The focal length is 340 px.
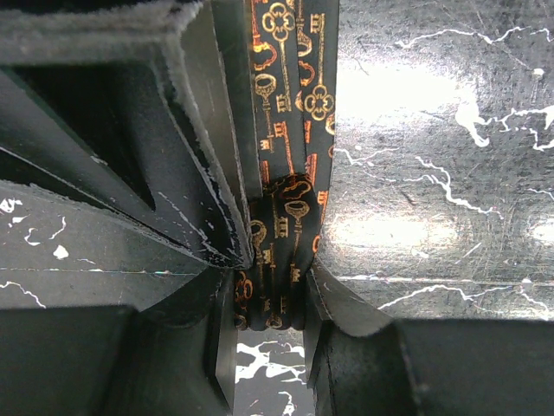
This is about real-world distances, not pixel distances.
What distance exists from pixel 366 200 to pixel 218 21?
9.4 centimetres

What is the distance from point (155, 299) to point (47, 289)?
5.2 centimetres

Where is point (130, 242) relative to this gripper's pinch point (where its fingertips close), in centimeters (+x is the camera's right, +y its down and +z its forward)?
(-6.6, -0.5, 0.4)

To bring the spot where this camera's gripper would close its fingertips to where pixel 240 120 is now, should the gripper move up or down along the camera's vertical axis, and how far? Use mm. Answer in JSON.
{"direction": "up", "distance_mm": 47}

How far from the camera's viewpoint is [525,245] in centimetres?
15.4

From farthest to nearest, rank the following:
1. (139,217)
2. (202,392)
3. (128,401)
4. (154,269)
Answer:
(154,269)
(139,217)
(202,392)
(128,401)

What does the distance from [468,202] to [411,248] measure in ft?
0.104

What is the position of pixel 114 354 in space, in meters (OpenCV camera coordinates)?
(-0.015, 0.013, 0.031)

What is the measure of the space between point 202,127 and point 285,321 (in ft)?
0.332

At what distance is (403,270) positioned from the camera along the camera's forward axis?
0.158m

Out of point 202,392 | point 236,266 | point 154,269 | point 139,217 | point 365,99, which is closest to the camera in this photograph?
point 202,392

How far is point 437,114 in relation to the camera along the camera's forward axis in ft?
0.451

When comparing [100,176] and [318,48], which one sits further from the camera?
[318,48]

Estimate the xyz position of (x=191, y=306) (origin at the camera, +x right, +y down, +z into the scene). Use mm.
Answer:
(-21, 23, 81)

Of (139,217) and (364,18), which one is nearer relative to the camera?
(139,217)

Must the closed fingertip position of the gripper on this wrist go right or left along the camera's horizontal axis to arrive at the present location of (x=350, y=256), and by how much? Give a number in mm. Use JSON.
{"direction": "right", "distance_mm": 35}

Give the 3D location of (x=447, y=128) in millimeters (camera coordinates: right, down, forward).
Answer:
(70, -34, 139)

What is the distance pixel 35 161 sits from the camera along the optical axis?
2.77 inches

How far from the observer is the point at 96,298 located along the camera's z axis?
0.531 ft

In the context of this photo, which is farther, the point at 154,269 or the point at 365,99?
the point at 154,269

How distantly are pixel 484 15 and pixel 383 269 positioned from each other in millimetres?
110

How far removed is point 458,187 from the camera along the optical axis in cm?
14.6

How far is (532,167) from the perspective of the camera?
0.144 m

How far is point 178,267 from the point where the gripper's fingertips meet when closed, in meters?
0.046

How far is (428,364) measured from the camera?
1.23 inches

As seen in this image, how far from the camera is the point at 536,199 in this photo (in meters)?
0.148
